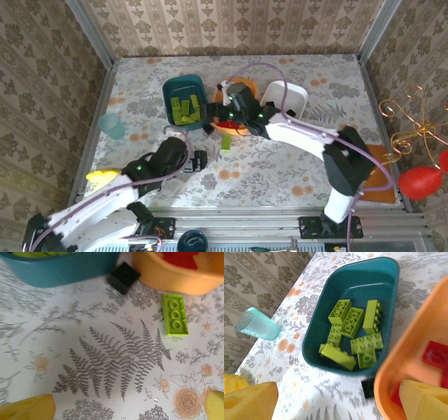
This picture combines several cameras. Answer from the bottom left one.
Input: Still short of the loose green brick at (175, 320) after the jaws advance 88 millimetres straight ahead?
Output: Yep.
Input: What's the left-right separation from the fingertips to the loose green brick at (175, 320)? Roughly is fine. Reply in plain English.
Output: From here, 69 millimetres right.
